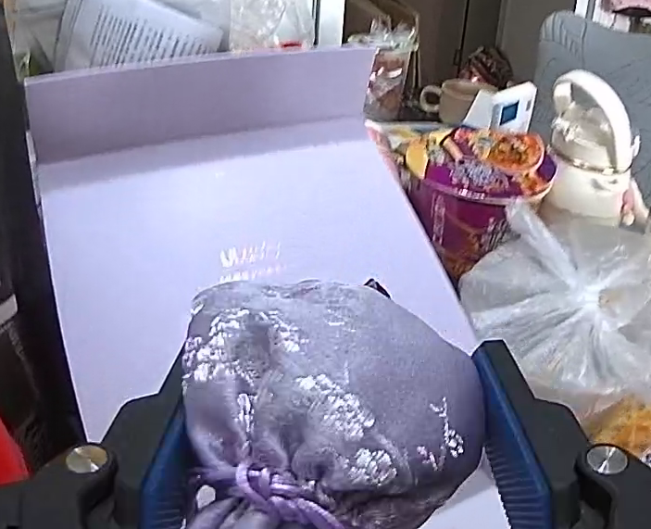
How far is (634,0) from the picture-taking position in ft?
5.000

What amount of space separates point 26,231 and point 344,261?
17.6 centimetres

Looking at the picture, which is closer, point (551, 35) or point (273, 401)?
point (273, 401)

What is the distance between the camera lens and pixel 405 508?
8.8cm

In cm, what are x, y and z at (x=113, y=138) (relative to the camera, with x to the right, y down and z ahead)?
(-12.7, -7.3, 31.7)

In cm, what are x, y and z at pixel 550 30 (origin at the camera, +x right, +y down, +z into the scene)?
(36.2, -36.9, 80.5)

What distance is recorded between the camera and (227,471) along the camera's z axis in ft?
0.270

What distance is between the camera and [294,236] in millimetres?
329

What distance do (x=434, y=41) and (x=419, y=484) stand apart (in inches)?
134.58

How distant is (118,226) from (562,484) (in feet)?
0.911

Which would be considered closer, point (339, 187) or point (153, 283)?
point (153, 283)

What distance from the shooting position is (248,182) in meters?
0.339

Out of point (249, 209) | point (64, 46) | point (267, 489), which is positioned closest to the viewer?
point (267, 489)

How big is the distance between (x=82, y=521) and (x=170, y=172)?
282mm

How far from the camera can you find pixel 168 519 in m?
0.076

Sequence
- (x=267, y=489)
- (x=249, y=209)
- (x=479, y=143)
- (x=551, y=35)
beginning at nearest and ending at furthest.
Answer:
(x=267, y=489) < (x=249, y=209) < (x=479, y=143) < (x=551, y=35)

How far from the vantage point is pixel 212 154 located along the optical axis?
0.341m

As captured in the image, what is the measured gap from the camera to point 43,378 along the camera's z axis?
0.275 meters

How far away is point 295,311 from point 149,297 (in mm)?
209

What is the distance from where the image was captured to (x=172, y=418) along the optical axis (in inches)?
3.49

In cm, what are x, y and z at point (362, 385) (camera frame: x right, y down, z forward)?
(0.6, 1.9, 8.9)

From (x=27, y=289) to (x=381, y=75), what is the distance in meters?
0.586
